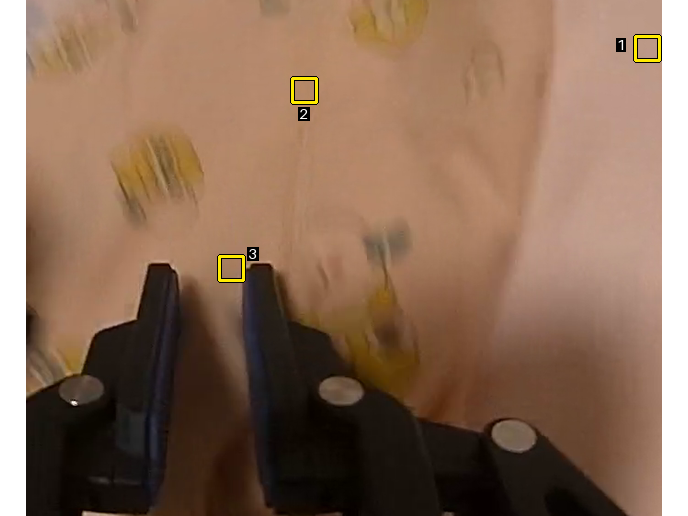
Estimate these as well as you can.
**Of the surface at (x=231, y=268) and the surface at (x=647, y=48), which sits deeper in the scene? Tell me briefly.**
That's the surface at (x=647, y=48).

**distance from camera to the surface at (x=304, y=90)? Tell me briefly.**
Close to 17.6 centimetres.

